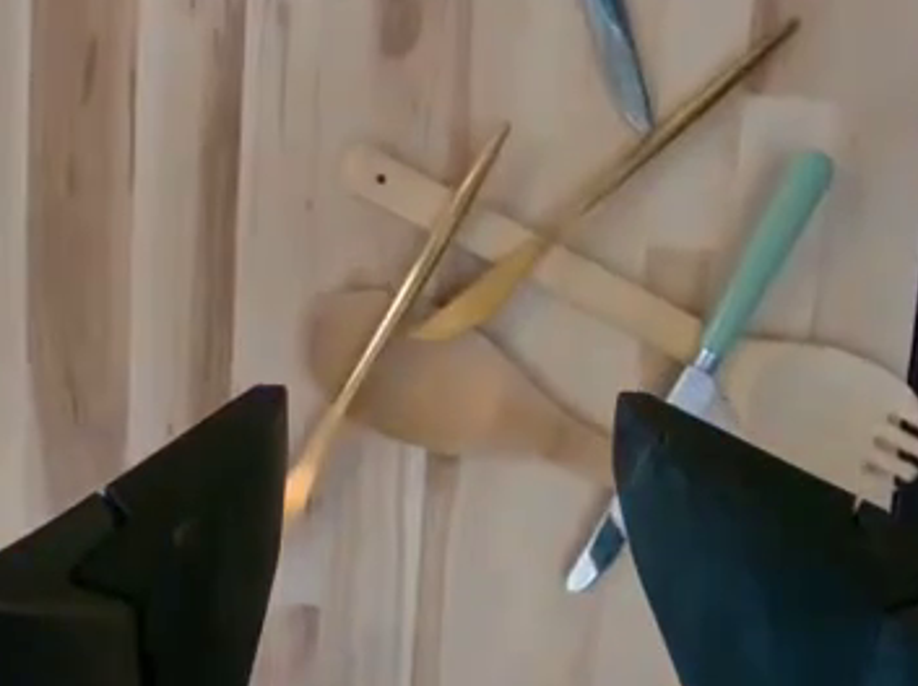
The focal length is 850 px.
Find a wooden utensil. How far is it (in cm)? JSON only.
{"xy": [474, 305], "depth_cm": 36.7}
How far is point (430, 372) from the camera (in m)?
0.369
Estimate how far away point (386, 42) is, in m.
0.358
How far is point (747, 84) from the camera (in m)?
0.373
